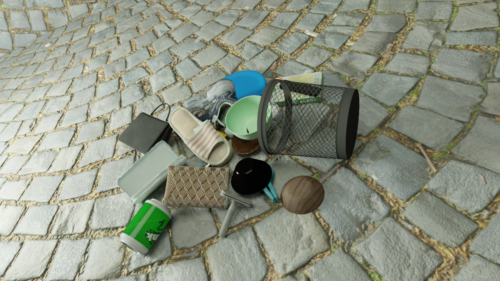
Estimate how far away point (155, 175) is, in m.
1.066
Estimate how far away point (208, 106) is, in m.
1.172
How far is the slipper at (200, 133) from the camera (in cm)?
114.9
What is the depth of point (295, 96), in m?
1.216
